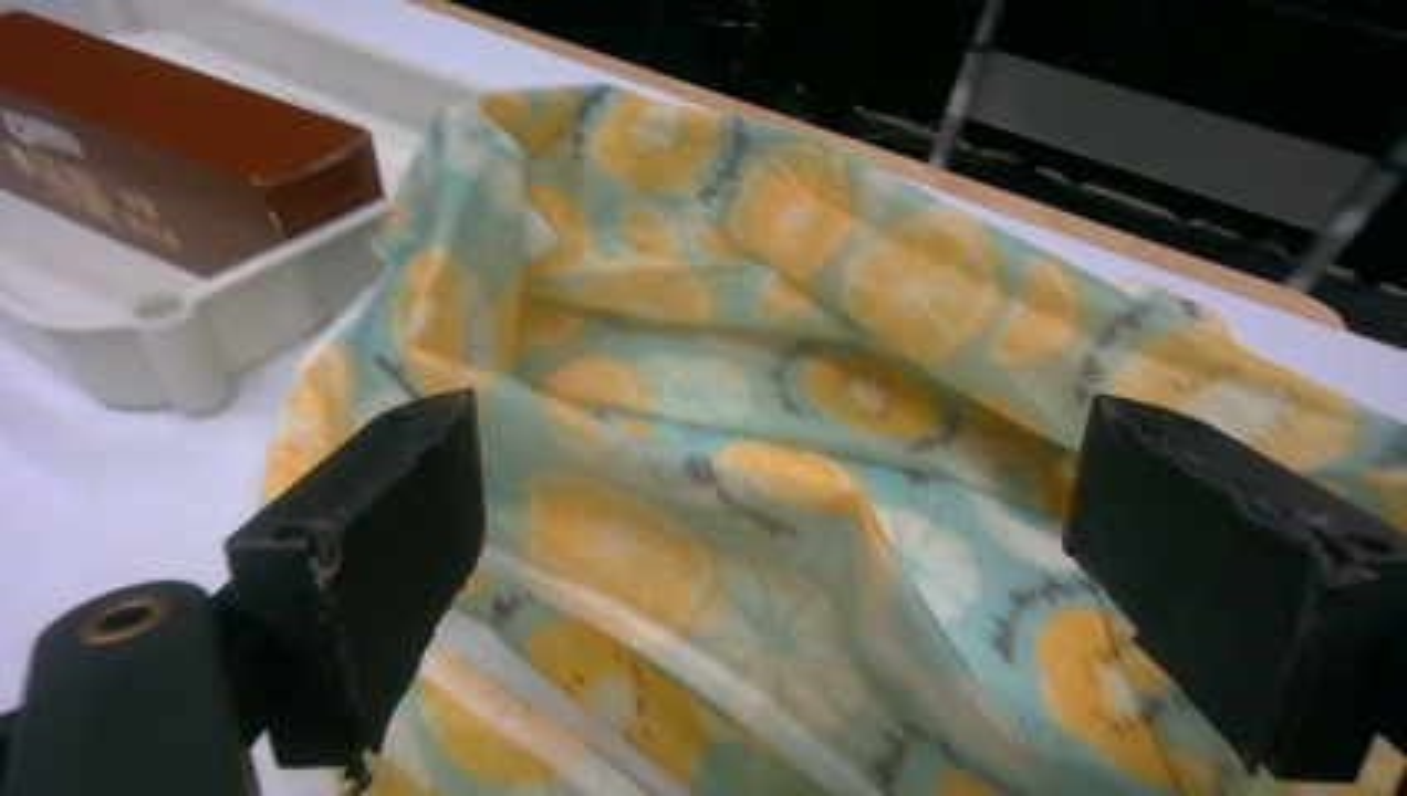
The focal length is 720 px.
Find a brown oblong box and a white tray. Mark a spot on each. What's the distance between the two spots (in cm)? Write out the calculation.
Brown oblong box: pixel (204, 170), depth ≈ 22.5 cm
White tray: pixel (144, 330), depth ≈ 19.7 cm
Difference in the image plane ≈ 5.3 cm
Depth difference = 22.5 − 19.7 = 2.8 cm
Straight-line distance = √(difference in the image plane² + depth difference²) = √(5.3² + 2.8²) = 6.0 cm
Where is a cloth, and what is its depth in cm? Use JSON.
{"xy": [788, 366], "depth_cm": 26.6}
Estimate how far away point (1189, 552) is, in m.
0.073
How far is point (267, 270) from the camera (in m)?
0.221
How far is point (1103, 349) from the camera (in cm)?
19.2
